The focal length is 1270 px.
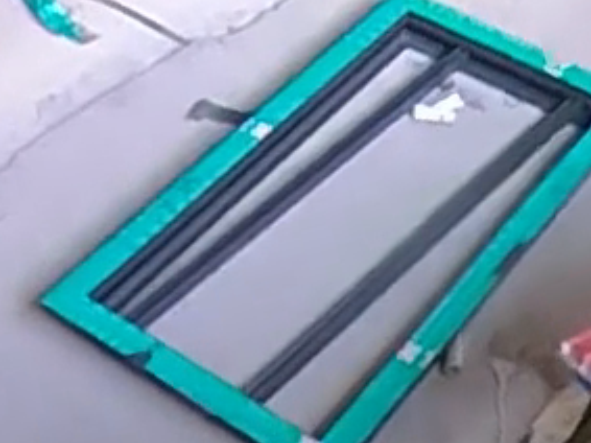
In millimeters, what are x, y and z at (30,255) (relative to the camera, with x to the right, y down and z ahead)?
(-384, 50, 1865)

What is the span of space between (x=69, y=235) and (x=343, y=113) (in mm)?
479

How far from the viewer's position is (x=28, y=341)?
1.783 metres

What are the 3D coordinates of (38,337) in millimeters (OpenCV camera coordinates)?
(-356, 161, 1786)

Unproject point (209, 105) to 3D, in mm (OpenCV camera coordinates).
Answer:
(-142, -193, 2129)

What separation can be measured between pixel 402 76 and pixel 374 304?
50.0 centimetres

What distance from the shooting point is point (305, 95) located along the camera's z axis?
80.72 inches

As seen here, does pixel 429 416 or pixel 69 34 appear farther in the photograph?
pixel 69 34

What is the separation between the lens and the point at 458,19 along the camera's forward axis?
7.115 feet

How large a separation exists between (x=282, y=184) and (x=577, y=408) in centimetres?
56.0

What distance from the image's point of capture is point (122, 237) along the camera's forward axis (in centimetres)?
182.3

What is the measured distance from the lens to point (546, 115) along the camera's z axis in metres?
2.045

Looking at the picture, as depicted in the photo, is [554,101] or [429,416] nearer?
[429,416]

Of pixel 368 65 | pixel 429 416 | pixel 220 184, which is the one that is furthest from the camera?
pixel 368 65

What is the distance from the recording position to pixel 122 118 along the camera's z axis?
2081 mm

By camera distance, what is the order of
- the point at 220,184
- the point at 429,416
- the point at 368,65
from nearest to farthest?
1. the point at 429,416
2. the point at 220,184
3. the point at 368,65

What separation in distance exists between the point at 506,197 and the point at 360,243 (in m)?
0.248

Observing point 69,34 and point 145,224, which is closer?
point 145,224

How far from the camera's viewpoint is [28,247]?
6.138ft

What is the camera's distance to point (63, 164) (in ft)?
6.504

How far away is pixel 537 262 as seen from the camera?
72.84 inches

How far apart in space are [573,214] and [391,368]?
17.86 inches

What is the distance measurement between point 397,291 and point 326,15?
685 mm
